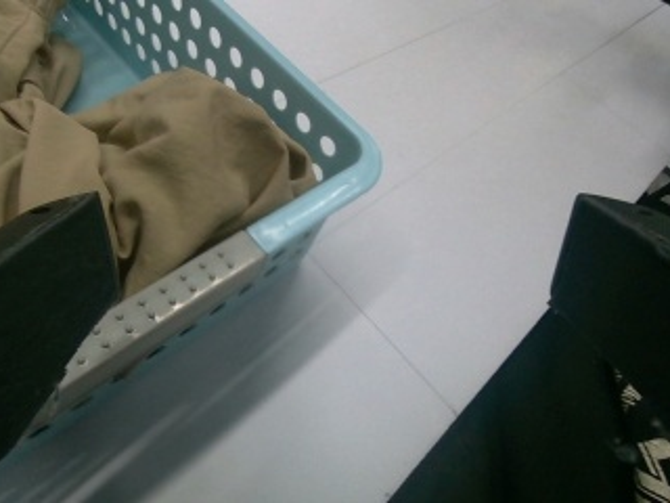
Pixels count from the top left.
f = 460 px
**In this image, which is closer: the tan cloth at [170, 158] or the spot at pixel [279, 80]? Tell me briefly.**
The closer one is the tan cloth at [170, 158].

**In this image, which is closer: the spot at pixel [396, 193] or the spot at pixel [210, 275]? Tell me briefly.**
The closer one is the spot at pixel [210, 275].

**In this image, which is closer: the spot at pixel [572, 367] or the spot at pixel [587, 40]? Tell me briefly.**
The closer one is the spot at pixel [572, 367].

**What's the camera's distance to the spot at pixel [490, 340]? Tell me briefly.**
24.0 centimetres.

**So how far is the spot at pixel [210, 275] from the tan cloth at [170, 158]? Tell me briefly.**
Just about 3.7 centimetres.

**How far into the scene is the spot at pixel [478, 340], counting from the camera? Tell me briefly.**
Estimated at 23.8 centimetres.

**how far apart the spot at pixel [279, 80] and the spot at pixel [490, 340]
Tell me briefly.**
Approximately 16.4 centimetres.

